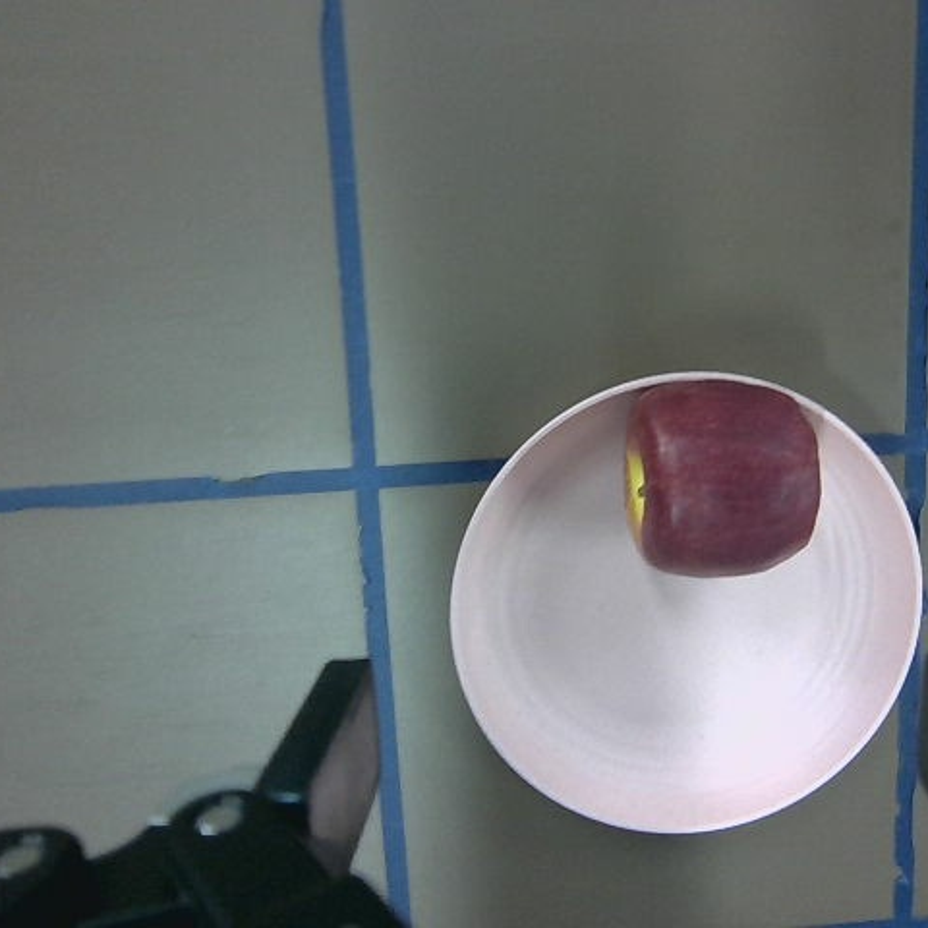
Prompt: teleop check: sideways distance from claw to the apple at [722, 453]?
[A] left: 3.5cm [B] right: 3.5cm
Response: [B] right: 3.5cm

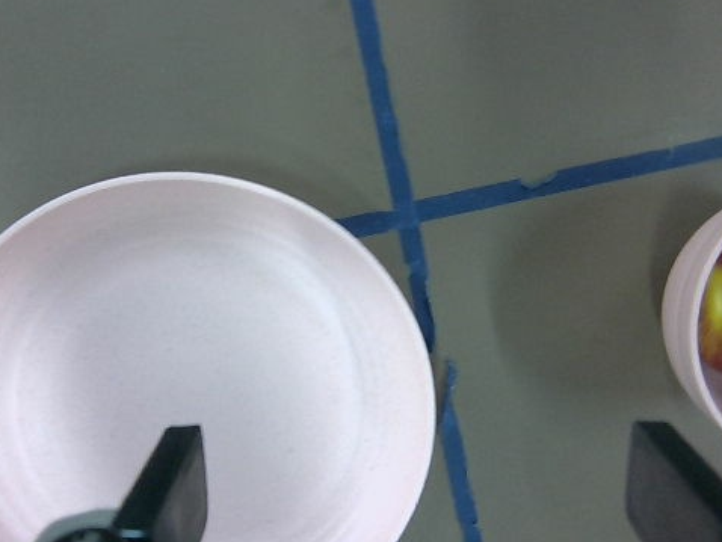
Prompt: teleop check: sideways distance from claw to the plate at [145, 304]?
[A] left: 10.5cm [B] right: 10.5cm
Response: [A] left: 10.5cm

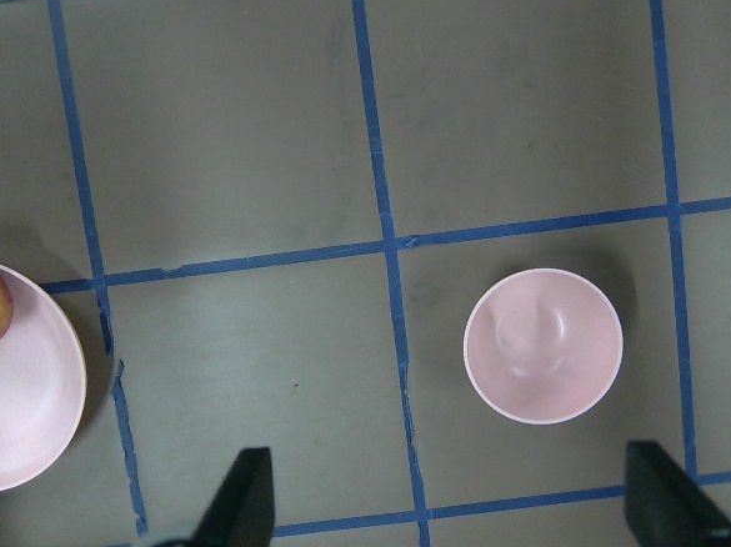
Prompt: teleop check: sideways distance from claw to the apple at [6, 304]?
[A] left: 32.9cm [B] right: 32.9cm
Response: [A] left: 32.9cm

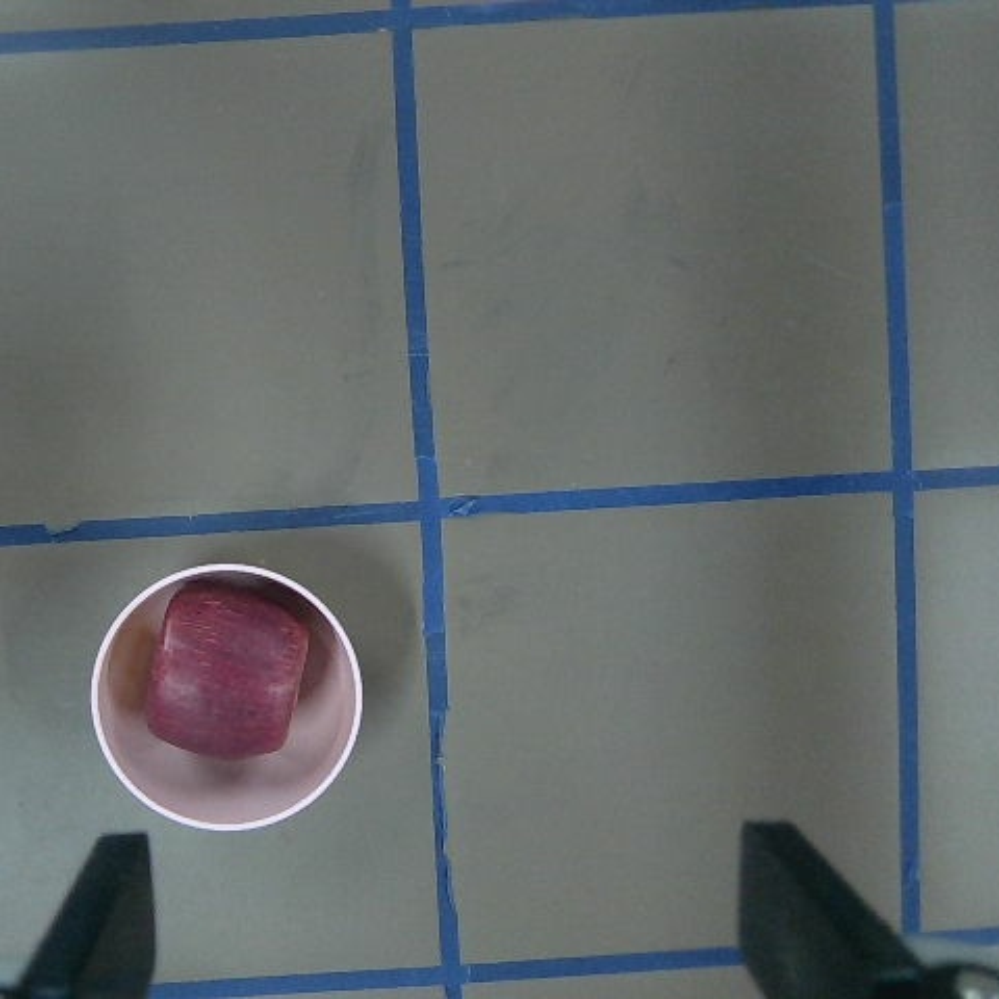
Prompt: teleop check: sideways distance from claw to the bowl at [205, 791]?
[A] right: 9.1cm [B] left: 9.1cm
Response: [B] left: 9.1cm

